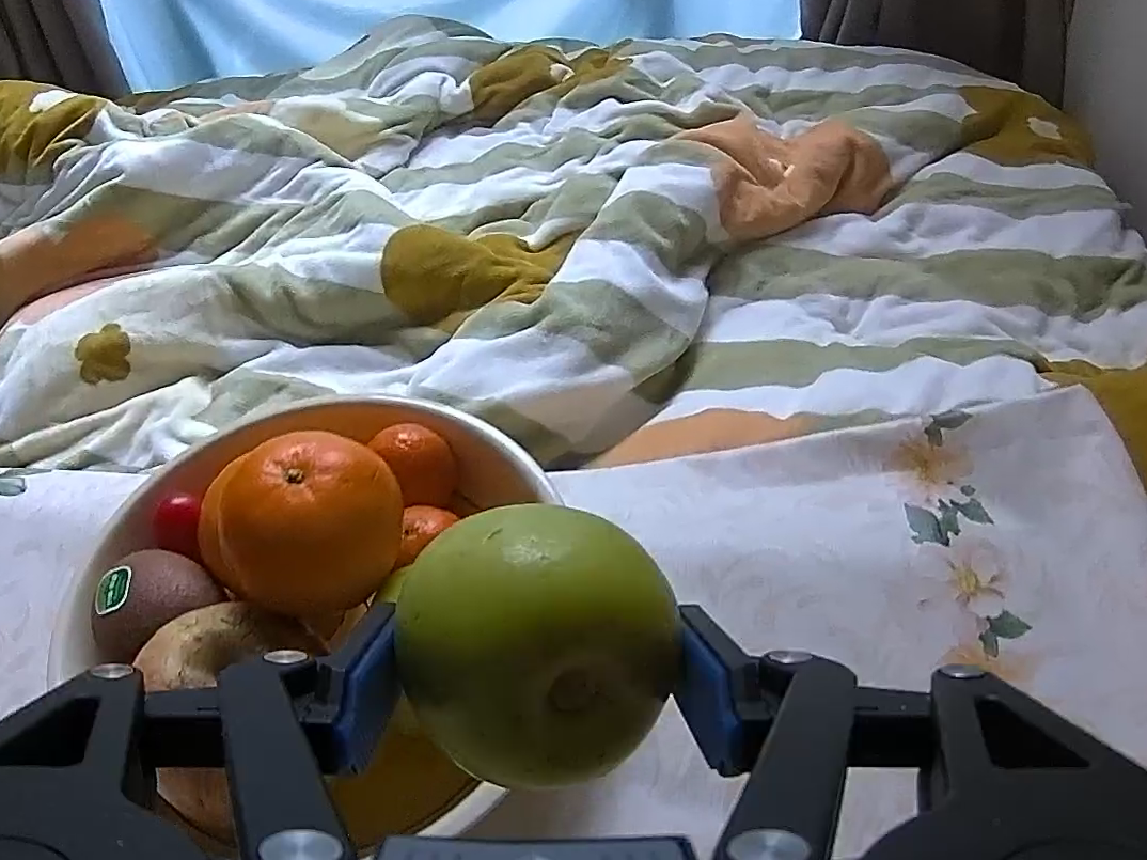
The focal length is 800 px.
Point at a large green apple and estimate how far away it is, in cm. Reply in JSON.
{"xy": [534, 621], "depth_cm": 11.2}
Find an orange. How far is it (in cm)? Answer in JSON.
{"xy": [309, 510], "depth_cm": 21.4}
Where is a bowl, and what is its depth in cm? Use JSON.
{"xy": [410, 790], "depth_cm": 21.8}
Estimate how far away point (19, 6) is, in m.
1.091
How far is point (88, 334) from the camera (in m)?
0.699
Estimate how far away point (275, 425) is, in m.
0.314
